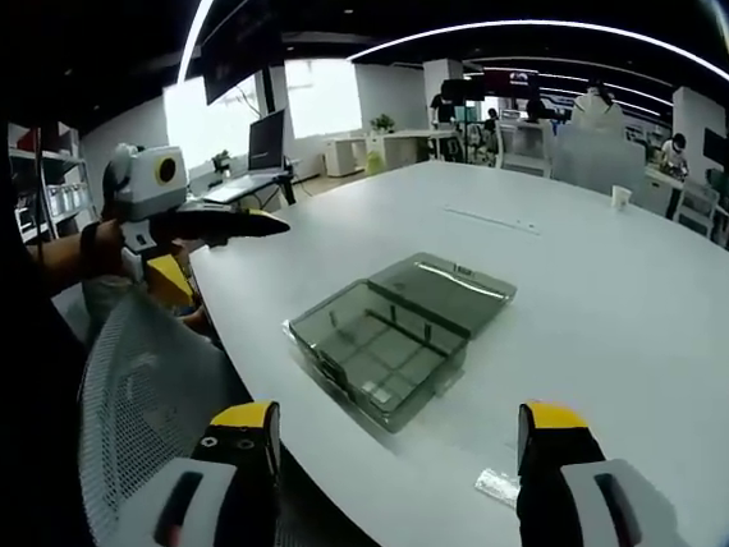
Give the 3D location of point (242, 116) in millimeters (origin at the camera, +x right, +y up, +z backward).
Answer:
(-2092, 2612, -3624)

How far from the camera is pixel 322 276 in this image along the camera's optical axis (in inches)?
18.28

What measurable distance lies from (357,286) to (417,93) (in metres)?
6.814

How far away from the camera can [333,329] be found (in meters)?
0.338

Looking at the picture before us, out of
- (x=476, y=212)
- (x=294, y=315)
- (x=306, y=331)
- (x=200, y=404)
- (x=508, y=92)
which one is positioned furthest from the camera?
(x=508, y=92)

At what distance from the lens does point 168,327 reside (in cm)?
25.5

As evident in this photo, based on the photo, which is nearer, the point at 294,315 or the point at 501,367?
the point at 501,367

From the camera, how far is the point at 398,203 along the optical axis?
740 mm

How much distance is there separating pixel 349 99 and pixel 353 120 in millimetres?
501

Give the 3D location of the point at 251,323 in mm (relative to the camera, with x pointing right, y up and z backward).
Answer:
(-174, -75, -382)

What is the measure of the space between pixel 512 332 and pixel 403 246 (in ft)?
0.917

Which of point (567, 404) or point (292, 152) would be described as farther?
point (292, 152)

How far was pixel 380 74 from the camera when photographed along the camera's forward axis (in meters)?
4.777

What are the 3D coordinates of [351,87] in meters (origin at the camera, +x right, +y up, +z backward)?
(-0.374, 3.854, -4.628)

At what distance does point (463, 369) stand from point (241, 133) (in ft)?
15.655

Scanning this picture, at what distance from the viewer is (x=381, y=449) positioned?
19.9cm

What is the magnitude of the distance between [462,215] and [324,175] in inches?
192.28

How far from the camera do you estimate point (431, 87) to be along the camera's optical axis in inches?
192.77

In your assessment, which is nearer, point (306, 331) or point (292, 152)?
point (306, 331)

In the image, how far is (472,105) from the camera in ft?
11.800

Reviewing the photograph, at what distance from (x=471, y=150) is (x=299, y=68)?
3550mm

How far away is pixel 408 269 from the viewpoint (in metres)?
0.393

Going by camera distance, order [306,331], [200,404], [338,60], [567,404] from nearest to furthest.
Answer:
[567,404]
[200,404]
[306,331]
[338,60]
